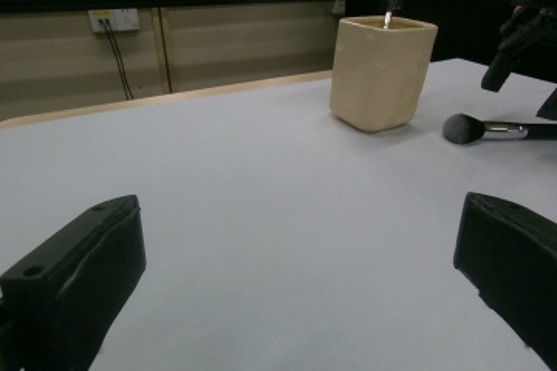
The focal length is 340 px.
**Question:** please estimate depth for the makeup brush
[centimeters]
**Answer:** 35.8 centimetres, roughly.

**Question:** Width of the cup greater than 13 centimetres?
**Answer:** No.

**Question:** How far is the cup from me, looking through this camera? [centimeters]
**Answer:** Close to 33.1 centimetres.

